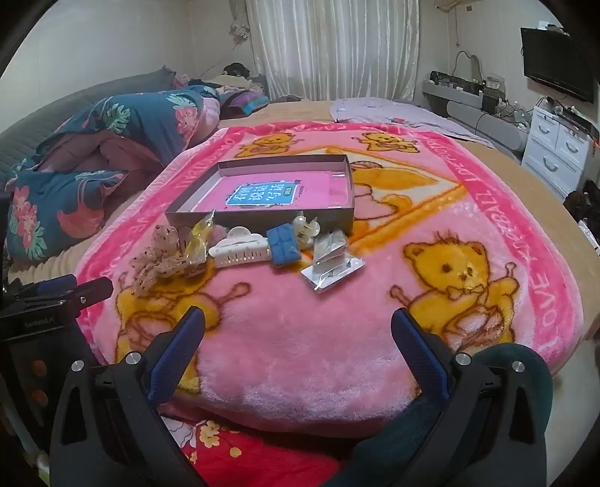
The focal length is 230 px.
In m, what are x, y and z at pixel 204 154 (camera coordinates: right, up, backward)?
(-0.300, 0.297, -0.665)

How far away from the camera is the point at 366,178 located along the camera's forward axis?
0.441 metres

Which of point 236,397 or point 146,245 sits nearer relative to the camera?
point 236,397

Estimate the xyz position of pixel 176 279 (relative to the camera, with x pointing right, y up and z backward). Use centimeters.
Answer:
(-15.5, -4.3, -26.5)

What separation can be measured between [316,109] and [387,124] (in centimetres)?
62.4

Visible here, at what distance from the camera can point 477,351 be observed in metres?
0.166

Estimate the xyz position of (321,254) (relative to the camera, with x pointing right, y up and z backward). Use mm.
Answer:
(26, -8, -244)

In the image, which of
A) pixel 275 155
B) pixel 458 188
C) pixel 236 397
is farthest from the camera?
pixel 275 155

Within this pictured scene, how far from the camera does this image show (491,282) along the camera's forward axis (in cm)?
22.2

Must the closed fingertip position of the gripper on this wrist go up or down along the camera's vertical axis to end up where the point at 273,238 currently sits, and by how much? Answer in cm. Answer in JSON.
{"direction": "up", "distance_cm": 4.5}

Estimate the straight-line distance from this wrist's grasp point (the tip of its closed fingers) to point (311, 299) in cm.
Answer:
10.5

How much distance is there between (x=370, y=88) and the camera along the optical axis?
2213mm

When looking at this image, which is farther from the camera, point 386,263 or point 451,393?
point 386,263

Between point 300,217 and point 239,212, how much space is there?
88 mm

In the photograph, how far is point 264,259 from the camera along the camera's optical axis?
0.276m

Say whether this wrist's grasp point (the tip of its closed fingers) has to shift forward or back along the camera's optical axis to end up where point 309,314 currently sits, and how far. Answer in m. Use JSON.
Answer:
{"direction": "forward", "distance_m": 0.092}

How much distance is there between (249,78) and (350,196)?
270.4 centimetres

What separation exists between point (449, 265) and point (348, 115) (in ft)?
3.000

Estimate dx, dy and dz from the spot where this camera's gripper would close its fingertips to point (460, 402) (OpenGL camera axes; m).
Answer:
(0.048, -0.011, 0.085)

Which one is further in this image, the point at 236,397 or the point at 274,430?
the point at 274,430

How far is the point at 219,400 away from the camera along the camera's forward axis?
0.193 meters

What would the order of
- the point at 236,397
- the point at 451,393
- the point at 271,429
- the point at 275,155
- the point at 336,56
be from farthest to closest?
the point at 336,56 → the point at 275,155 → the point at 271,429 → the point at 236,397 → the point at 451,393

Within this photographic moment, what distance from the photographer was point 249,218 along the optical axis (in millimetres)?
311

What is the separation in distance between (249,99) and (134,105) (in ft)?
3.341

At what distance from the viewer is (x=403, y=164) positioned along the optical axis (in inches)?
19.39

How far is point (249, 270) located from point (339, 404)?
178mm

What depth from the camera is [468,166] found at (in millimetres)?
479
